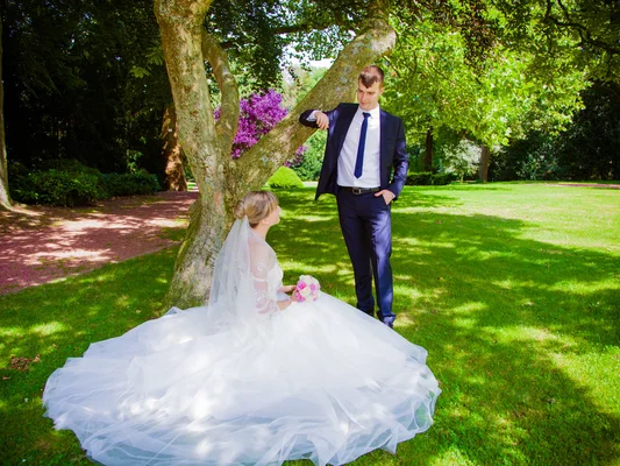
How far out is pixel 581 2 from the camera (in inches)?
369

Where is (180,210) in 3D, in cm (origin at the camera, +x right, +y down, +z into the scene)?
(-461, -81, 1431)

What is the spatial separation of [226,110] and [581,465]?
579cm

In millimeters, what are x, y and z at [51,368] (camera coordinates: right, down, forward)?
(-2526, 1325, 3894)

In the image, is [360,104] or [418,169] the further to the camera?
[418,169]

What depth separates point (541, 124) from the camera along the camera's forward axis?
92.0ft

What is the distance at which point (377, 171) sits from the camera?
444 cm

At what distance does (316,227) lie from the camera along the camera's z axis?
37.0 ft

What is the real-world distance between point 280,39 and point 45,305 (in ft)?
34.6

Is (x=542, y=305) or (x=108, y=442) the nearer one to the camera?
(x=108, y=442)

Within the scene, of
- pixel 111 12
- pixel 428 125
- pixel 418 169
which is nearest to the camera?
pixel 111 12

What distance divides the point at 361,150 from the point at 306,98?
1824 mm

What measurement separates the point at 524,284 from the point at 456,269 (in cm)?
112

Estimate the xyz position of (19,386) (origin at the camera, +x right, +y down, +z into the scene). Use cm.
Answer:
(-263, 138, 359)

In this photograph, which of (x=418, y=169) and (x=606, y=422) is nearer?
(x=606, y=422)

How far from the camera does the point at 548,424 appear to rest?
127 inches

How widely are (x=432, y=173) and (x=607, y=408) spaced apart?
32.0m

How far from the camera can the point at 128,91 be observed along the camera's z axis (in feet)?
56.4

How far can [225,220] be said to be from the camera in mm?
5296

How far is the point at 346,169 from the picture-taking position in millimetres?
4520

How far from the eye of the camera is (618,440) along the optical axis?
306 cm

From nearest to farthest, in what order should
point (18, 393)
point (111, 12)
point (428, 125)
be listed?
point (18, 393) → point (111, 12) → point (428, 125)

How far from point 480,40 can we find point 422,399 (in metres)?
8.93
